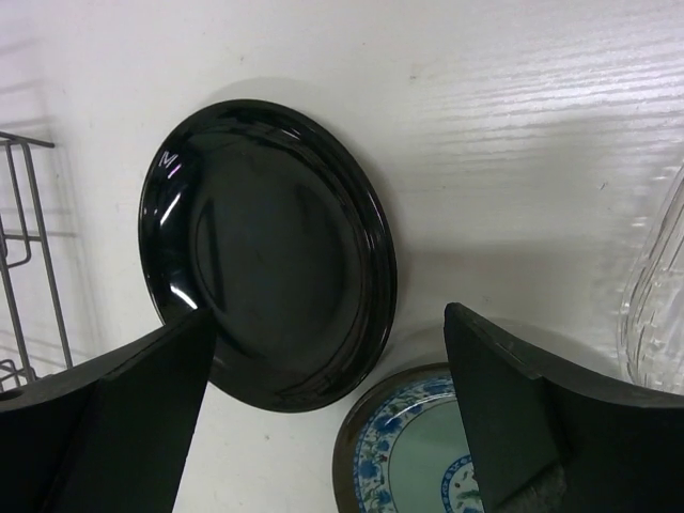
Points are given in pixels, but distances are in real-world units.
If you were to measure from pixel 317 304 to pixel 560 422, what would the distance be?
14.2 cm

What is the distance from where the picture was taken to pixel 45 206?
0.299m

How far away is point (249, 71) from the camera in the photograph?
0.197 m

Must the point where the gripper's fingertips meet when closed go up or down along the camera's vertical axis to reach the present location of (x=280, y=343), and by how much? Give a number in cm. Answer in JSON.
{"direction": "down", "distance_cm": 2.4}

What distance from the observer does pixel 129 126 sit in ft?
0.794

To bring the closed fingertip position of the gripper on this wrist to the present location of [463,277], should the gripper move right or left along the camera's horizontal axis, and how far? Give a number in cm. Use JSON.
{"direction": "right", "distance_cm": 5.4}

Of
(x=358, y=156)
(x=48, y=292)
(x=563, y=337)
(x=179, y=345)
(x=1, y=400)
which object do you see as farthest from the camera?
(x=48, y=292)

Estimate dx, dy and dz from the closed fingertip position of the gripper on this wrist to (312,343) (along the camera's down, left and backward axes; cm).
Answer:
(2.2, 1.0, -5.9)

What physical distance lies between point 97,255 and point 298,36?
202mm

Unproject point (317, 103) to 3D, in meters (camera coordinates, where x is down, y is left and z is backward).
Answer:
(-0.069, 0.012, -0.185)

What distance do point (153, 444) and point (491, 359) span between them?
8.3 cm

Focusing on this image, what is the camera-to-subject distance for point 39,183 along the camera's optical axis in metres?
0.295

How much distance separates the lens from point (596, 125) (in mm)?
140

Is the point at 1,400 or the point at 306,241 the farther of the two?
the point at 306,241

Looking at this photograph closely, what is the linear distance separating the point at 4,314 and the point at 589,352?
437 mm

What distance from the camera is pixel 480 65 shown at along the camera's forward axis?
0.500ft

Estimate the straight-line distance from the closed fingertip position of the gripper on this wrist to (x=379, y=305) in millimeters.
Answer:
38

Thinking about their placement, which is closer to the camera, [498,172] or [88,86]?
[498,172]

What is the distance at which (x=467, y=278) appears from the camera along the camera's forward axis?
0.564ft

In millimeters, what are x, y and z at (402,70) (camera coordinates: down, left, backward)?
(-74, -23, -165)

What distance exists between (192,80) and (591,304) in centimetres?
20.8

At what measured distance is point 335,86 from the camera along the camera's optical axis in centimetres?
17.9

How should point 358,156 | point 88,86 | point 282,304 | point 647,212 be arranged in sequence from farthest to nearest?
point 88,86 → point 282,304 → point 358,156 → point 647,212

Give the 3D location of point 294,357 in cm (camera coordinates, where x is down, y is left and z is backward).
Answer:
(5.0, 2.5, -21.6)

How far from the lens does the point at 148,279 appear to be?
0.238 meters

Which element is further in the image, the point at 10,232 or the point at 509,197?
the point at 10,232

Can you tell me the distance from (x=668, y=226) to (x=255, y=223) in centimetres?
16.6
